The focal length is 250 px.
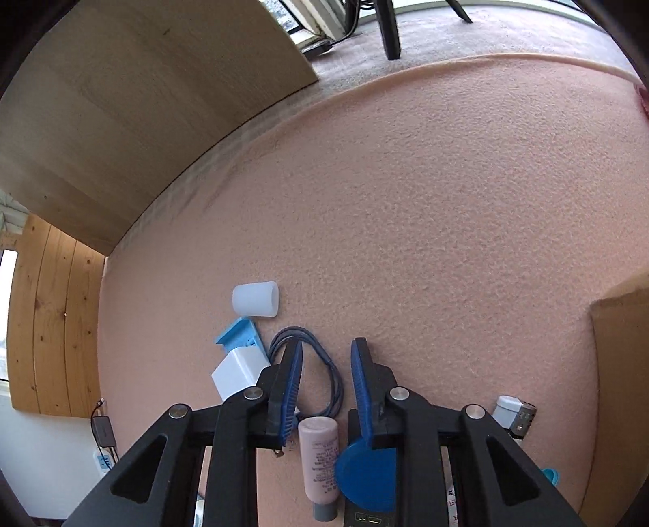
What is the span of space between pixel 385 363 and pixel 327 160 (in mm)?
128

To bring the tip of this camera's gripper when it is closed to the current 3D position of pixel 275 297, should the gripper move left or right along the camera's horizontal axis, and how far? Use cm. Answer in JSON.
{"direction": "left", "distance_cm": 3.0}

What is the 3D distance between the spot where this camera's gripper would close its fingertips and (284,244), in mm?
69

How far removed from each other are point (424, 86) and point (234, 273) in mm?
196

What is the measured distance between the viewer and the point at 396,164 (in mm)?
128

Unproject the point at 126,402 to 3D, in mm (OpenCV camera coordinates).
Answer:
(-295, 181, 249)

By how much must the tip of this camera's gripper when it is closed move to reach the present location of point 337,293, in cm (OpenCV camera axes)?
(0.5, -3.0, 0.1)

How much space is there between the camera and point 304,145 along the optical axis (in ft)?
0.541

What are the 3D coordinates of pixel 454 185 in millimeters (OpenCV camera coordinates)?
(67, -50, 111)

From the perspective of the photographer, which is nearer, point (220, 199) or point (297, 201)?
point (297, 201)

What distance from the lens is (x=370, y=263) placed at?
0.125m

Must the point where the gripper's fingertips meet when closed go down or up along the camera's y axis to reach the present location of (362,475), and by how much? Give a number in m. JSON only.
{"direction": "down", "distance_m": 0.052}

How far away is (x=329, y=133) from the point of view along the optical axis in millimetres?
156

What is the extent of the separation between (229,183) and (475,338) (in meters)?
0.217

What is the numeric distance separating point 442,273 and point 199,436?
0.118 meters

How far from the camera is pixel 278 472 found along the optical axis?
0.123 meters

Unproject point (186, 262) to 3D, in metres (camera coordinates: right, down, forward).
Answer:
(-0.129, -0.017, 0.206)

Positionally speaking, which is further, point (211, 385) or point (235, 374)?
point (211, 385)

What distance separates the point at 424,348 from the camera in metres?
0.105

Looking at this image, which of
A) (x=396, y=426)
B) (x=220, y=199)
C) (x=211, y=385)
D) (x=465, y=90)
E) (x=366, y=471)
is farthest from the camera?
(x=220, y=199)

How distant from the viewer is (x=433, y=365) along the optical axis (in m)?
0.101

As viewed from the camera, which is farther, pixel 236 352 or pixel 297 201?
pixel 297 201

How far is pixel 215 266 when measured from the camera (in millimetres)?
183

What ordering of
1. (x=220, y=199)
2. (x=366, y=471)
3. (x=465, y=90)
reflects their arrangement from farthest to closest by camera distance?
(x=220, y=199) > (x=465, y=90) > (x=366, y=471)

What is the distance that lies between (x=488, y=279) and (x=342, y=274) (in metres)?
0.074

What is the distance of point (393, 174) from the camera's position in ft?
0.420

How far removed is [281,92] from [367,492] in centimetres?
32.1
